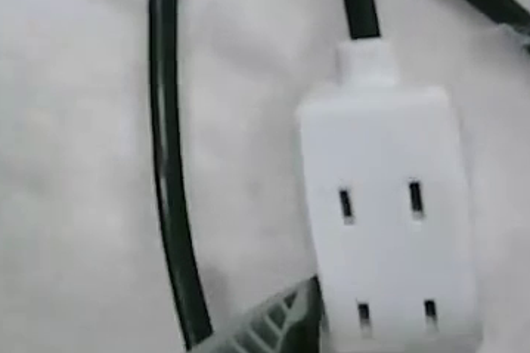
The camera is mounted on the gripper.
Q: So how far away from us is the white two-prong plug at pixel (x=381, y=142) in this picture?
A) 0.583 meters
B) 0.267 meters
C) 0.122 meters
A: C)
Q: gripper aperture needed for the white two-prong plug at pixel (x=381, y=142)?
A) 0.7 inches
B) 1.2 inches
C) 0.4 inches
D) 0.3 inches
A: B)
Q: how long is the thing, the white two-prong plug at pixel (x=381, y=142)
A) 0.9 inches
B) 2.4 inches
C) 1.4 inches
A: B)
